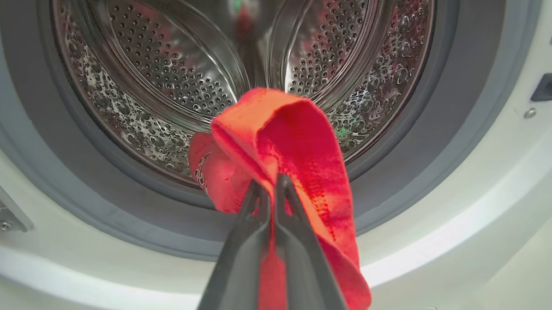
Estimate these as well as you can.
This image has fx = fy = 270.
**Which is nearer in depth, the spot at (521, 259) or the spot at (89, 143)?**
spot at (89, 143)

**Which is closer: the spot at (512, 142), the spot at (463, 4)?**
spot at (463, 4)

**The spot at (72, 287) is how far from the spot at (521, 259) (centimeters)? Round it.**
92

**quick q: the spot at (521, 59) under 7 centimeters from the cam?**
no

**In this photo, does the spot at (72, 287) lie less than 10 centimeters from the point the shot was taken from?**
no

